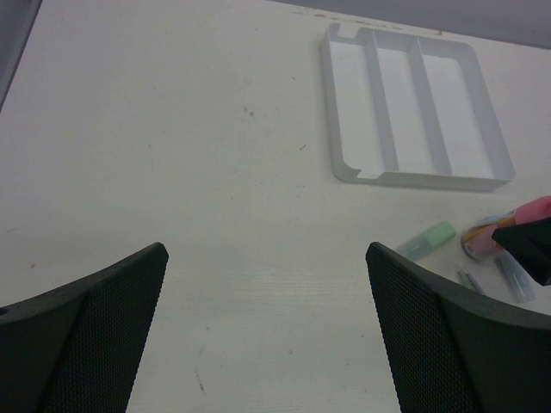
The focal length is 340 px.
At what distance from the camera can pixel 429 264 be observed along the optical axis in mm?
430

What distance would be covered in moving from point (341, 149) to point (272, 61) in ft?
0.62

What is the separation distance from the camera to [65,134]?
403 mm

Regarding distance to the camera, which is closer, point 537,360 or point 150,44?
point 537,360

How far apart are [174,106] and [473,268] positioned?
1.480 feet

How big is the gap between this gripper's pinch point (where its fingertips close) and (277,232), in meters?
0.26

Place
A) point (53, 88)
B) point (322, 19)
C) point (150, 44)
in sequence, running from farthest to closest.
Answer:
point (322, 19), point (150, 44), point (53, 88)

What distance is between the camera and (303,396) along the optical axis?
34.5cm

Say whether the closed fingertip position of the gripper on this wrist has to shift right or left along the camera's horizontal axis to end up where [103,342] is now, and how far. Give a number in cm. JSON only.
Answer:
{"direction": "left", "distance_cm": 4.5}

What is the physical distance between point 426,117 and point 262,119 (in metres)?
0.26

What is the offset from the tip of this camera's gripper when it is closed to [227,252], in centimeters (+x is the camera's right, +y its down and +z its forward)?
(-5.3, 2.5, 23.8)

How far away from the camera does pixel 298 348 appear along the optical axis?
361mm

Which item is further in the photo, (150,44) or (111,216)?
(150,44)

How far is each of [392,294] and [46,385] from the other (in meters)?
0.10

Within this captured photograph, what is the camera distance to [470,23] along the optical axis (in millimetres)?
635

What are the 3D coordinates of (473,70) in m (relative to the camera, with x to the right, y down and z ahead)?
(0.325, -0.236, 0.562)

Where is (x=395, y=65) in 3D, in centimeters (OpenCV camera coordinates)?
(19.0, -23.9, 55.4)

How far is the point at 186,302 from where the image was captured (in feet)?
1.17

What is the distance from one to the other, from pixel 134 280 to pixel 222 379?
0.26m

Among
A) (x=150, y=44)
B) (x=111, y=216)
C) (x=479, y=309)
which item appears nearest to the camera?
(x=479, y=309)

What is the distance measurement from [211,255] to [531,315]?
13.38 inches

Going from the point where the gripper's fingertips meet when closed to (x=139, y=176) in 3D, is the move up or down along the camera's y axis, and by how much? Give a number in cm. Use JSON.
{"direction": "up", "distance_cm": 6.3}

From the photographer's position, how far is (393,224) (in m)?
0.44

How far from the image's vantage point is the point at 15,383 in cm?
6.8

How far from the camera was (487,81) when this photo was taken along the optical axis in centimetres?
58.8

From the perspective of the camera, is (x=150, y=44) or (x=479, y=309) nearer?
(x=479, y=309)

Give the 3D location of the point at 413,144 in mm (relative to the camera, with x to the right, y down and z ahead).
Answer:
(197, -96, 497)
